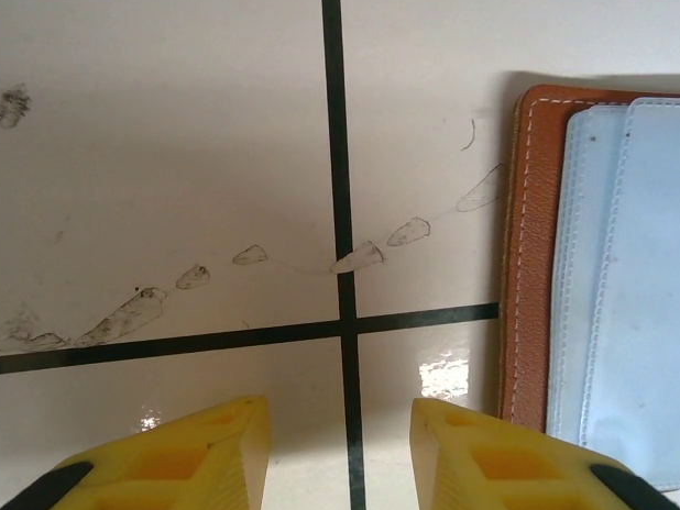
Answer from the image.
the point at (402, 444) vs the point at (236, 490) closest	The point at (236, 490)
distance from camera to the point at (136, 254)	9.0 centimetres
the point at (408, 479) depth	11.1 centimetres
